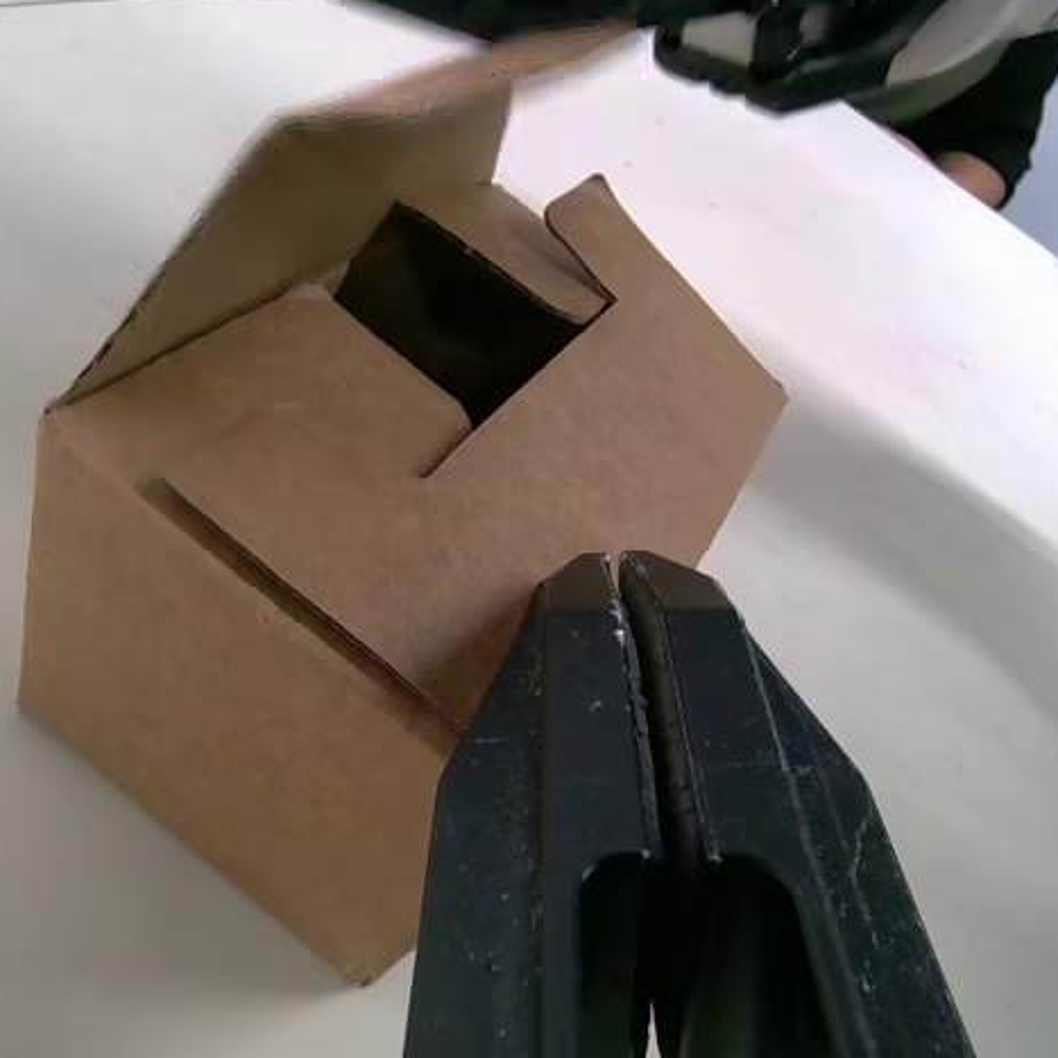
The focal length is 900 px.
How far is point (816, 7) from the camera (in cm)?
14.6
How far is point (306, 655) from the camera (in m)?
0.092
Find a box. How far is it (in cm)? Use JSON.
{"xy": [388, 395], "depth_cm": 11.2}
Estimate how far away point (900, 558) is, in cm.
28.4
